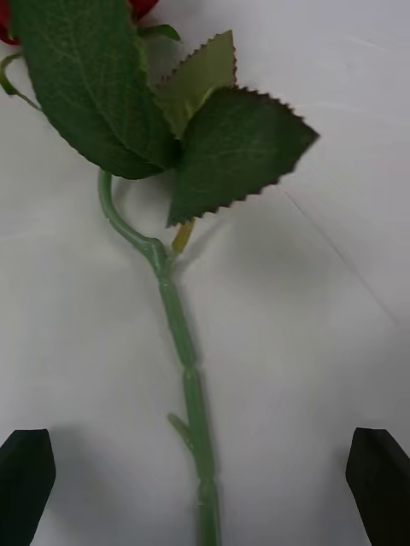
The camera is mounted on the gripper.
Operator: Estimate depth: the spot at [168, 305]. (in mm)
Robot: 114 mm, roughly.
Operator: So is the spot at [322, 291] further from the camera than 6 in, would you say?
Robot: No.
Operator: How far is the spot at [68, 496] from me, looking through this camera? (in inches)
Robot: It's roughly 4.1 in from the lens.
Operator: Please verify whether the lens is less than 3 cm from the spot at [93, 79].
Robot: No.
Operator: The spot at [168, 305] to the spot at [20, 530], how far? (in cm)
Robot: About 7.1 cm apart.
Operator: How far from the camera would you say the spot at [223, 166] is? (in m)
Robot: Approximately 0.069 m.
